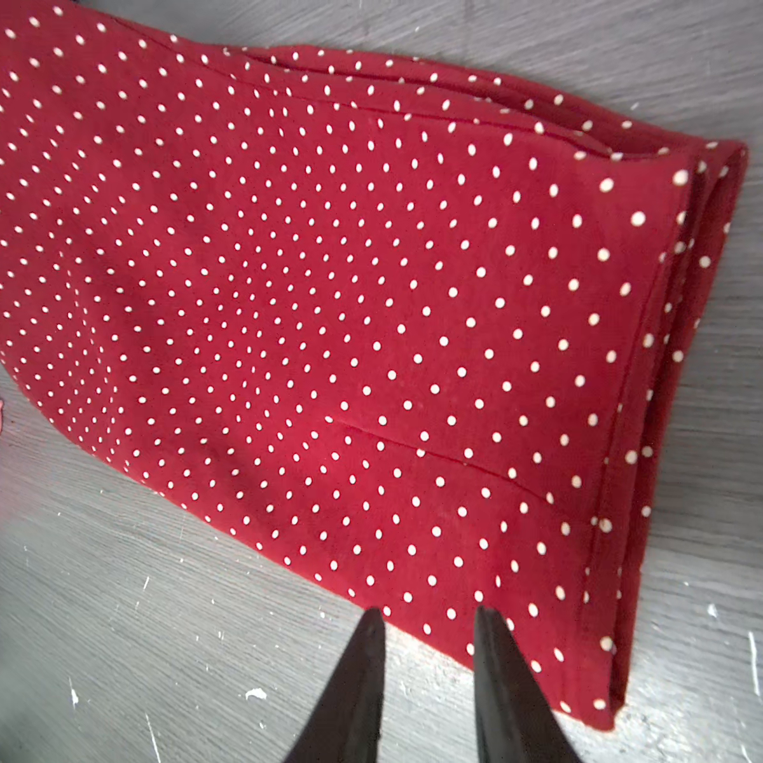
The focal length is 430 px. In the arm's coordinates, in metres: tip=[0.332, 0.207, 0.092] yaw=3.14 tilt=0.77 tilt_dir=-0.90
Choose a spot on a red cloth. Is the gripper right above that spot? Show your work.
Red cloth: at (338, 281)
Spot straight below the gripper: (527, 556)
Offset right in the image: about -0.085 m
Offset up in the image: about 0.107 m
Image right, in the arm's axes = (cos(yaw), sin(yaw)) = (cos(3.14), sin(3.14)) = (-1.000, 0.002)
Image up, in the arm's axes = (-sin(yaw), cos(yaw)) = (-0.002, -1.000)
Move = offset right * image right + offset up * image up = -0.085 * (-1.000, 0.002) + 0.107 * (-0.002, -1.000) = (0.085, -0.107) m
Goal = tip + move = (0.332, 0.207) + (0.085, -0.107) = (0.417, 0.100) m
Length of the move = sqrt(0.085^2 + (-0.107)^2) = 0.137 m
Lined up (within 0.02 m)? 0.137 >= 0.02, so no
